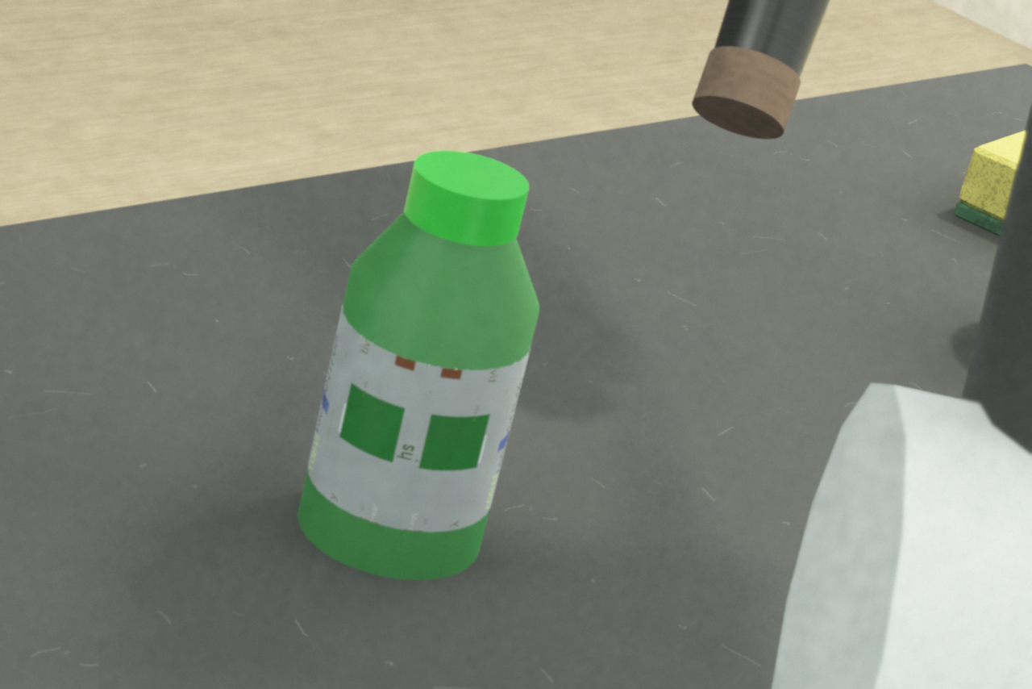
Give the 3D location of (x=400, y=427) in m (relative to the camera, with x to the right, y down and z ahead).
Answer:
(-0.030, 0.021, 0.654)

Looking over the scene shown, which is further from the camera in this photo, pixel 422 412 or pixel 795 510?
pixel 795 510

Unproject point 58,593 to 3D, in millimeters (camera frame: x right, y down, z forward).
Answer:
(-113, 62, 630)

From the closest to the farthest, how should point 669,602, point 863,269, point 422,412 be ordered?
point 422,412, point 669,602, point 863,269

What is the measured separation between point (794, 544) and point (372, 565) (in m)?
0.138

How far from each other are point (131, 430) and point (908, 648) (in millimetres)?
389

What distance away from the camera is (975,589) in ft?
1.192

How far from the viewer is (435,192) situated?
2.099ft

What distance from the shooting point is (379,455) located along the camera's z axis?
0.658 metres

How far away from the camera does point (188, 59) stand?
306.1 centimetres

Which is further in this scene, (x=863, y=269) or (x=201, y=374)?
(x=863, y=269)

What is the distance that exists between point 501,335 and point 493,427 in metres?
0.028

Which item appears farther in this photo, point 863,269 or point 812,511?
point 863,269

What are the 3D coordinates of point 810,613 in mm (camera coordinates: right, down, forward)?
(48, 44, 417)

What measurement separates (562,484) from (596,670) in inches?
3.86

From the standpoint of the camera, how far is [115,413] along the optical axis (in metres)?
0.720

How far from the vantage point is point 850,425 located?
0.417 meters

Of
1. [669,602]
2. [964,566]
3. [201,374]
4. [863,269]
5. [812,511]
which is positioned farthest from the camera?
[863,269]

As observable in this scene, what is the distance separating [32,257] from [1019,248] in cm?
47.0

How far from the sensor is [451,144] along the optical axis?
300.3 cm

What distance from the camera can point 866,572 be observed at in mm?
382

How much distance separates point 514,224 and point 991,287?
0.867 ft

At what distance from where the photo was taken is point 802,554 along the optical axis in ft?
1.425
